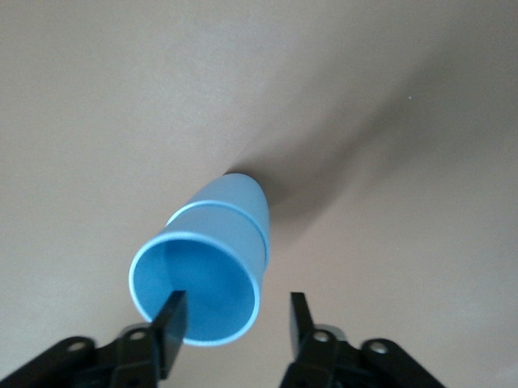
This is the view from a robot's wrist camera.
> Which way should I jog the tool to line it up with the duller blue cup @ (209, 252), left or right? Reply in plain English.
The duller blue cup @ (209, 252) lies to the gripper's left.
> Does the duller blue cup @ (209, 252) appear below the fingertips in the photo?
Nope.
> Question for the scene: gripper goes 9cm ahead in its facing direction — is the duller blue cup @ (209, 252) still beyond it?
Nope
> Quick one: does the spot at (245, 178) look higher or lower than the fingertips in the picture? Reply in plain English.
The spot at (245, 178) is higher in the picture.
